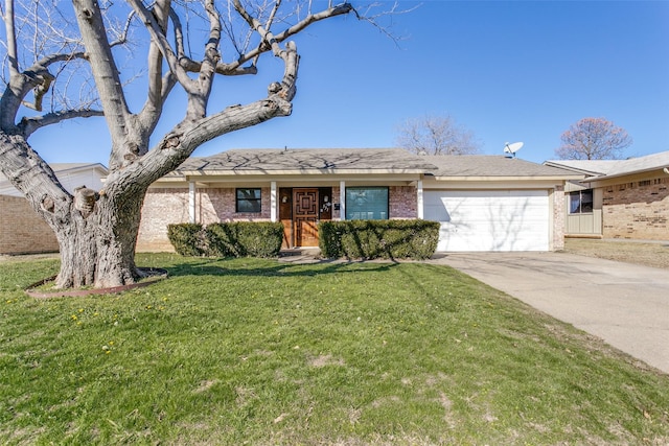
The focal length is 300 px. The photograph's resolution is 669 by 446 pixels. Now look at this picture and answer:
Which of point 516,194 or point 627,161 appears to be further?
point 627,161

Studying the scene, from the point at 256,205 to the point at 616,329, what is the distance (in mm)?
9949

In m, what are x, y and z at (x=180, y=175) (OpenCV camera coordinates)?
(-5.17, -1.58, 9.88)

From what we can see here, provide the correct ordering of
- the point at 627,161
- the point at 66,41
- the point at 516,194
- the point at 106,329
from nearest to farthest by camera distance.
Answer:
the point at 106,329
the point at 66,41
the point at 516,194
the point at 627,161

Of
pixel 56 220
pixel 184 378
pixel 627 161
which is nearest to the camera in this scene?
pixel 184 378

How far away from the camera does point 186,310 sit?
11.9ft

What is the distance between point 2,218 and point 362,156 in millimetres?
12720

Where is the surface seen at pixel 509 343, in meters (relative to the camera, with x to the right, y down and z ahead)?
(1.71, 1.17, 2.88)

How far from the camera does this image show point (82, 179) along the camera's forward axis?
1593 centimetres

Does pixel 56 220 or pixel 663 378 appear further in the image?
pixel 56 220

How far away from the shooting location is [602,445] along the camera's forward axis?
166 centimetres

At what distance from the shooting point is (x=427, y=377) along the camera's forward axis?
226 cm

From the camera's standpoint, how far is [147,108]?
5.21 m

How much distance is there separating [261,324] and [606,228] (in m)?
18.4

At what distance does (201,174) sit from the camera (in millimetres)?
9648

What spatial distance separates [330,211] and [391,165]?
2787mm

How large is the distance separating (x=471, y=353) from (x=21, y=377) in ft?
11.6

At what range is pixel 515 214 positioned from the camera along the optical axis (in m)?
10.9

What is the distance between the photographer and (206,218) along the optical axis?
10.9m

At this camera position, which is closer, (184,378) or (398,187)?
(184,378)

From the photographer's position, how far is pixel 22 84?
4.94 meters

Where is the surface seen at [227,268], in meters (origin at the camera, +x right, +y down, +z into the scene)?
(-2.41, 1.04, 6.64)

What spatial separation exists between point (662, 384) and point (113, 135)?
7.31 metres
